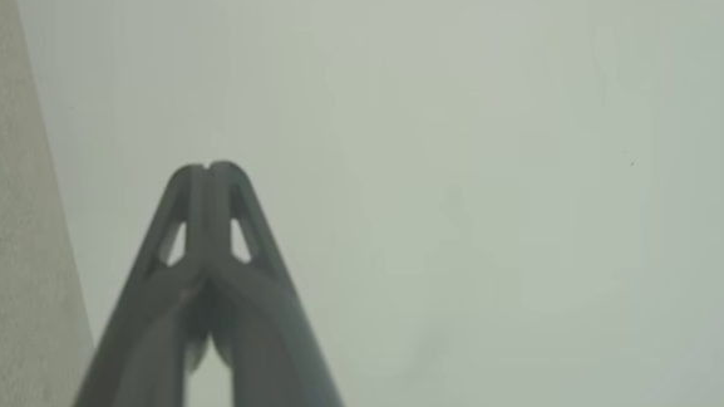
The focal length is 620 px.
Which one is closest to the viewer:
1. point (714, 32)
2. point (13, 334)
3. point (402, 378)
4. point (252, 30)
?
point (13, 334)

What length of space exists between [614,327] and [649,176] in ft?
0.825

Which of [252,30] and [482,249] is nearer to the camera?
[252,30]

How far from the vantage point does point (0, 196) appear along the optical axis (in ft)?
1.052

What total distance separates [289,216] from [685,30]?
49.8 cm

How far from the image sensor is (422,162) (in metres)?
0.788

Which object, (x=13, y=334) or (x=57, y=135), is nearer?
(x=13, y=334)

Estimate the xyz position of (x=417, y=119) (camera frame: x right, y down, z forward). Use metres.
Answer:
(0.063, -0.100, 0.743)

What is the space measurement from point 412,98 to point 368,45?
9.1 cm

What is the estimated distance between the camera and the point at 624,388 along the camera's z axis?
105.3cm

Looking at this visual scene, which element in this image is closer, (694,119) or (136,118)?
(136,118)

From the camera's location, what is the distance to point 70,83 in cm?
63.2

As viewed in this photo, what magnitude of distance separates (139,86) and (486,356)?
0.655 metres

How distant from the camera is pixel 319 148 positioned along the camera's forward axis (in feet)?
2.456

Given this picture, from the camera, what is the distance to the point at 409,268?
91.8 centimetres

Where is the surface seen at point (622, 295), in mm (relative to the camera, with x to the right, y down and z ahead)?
(351, 123, 942)

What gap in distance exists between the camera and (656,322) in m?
0.977

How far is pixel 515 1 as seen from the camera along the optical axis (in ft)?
2.170

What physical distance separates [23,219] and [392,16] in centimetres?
43.2

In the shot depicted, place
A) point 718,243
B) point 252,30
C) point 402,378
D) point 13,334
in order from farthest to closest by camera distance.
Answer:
point 402,378
point 718,243
point 252,30
point 13,334

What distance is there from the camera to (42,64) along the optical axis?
0.608 metres

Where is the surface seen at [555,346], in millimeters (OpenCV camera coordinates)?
(276, 205, 998)

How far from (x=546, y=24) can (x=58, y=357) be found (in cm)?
57.7
